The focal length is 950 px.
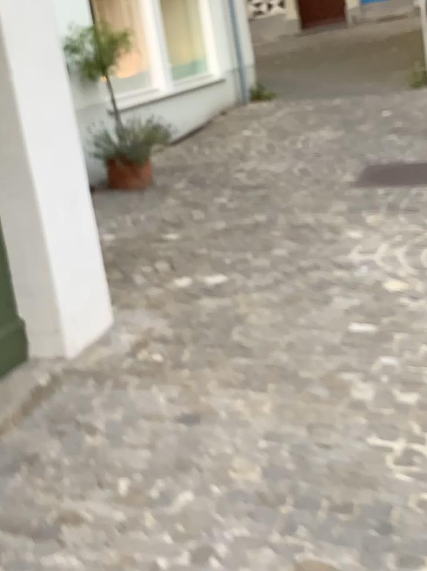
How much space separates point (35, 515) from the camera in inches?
107

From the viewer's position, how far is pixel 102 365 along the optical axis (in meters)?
3.84

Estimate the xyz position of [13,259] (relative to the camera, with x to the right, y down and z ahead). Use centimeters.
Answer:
(-81, -10, 381)

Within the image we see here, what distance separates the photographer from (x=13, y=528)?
8.72ft

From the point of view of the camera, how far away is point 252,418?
3.25 meters

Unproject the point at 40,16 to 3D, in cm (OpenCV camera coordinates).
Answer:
(-71, -110, 382)

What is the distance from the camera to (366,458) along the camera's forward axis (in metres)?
2.92

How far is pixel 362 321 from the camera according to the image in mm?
4082

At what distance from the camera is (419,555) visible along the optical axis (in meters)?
2.42

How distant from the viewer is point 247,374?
11.9 feet

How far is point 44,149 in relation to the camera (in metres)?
3.80
